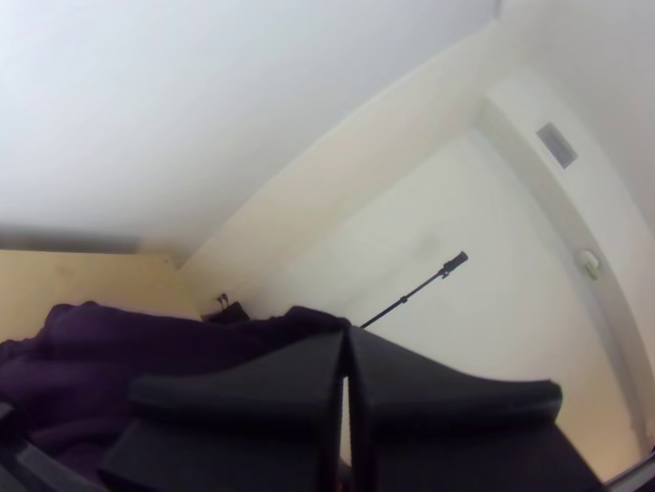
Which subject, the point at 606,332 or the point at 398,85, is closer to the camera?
the point at 398,85

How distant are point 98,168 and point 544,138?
1790 mm

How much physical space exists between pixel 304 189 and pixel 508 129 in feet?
3.750

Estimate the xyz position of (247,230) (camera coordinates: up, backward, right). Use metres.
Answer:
(0.059, -1.201, -0.311)

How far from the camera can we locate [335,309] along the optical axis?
1888mm

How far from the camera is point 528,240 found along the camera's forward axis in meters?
1.610

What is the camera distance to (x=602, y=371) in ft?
4.519

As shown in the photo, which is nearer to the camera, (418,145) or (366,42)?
(366,42)

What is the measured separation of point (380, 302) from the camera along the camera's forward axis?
1819mm

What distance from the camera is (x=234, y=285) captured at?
164.7cm

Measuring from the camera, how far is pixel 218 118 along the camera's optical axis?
0.615 metres

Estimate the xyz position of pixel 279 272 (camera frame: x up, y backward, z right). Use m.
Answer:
(-0.170, -1.986, -0.306)

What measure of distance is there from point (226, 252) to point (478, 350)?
1489 mm

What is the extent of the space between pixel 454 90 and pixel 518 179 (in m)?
0.833

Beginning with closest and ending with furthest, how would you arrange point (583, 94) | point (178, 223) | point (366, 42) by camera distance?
point (366, 42) < point (178, 223) < point (583, 94)

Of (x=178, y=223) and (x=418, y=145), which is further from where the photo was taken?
(x=418, y=145)

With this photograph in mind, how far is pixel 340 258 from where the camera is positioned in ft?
6.239

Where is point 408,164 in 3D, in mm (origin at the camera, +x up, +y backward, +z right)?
(461, -1687, 455)

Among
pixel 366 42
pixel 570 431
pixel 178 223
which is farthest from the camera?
pixel 570 431

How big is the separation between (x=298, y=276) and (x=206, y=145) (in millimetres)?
1376

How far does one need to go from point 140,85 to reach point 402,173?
1559mm

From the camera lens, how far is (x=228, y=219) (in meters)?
1.029

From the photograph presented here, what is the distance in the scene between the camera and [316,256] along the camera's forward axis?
1.942 metres
